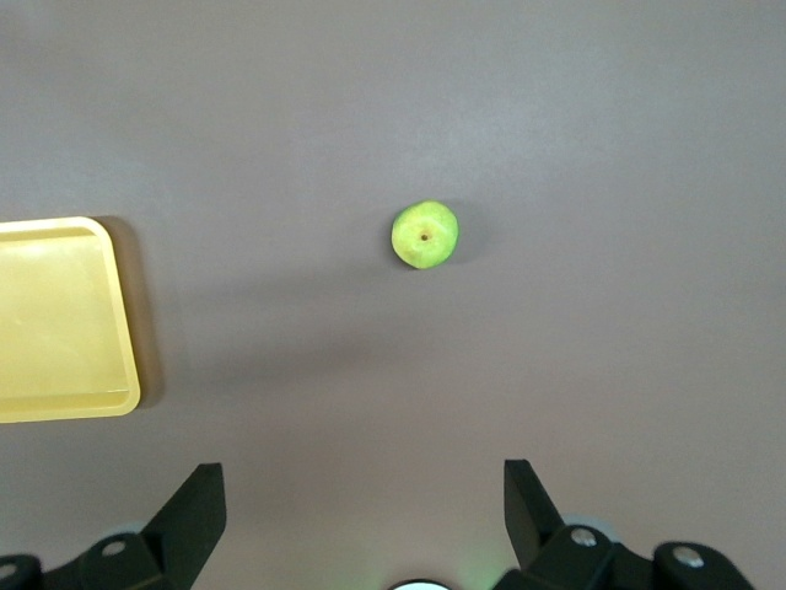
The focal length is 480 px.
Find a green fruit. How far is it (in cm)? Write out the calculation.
Position in the image: (424, 239)
Edge pixels: (425, 200), (425, 268)
Size in pixels = 268 - 200 = 68 px
Real size ~ 7.6 cm
Distance = focal length * real size / size in pixels = 480 * 7.6 / 68 = 53.6 cm
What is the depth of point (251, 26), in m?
0.55
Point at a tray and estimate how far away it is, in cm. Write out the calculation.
Position in the image: (66, 355)
Edge pixels: (57, 219), (70, 417)
Size in pixels = sqrt((70 - 57)**2 + (417 - 219)**2) = 198 px
Real size ~ 26.7 cm
Distance = focal length * real size / size in pixels = 480 * 26.7 / 198 = 64.7 cm
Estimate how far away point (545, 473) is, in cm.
65.7
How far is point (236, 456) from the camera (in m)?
0.67
